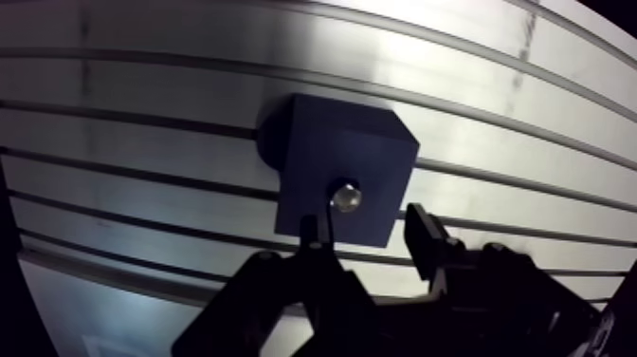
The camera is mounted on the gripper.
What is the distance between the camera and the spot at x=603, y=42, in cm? Approx. 23.1 cm
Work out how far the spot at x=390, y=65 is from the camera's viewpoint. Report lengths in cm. Approx. 24.8 cm
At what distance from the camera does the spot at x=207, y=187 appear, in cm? Approx. 29.6 cm
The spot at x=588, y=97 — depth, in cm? Approx. 25.6 cm
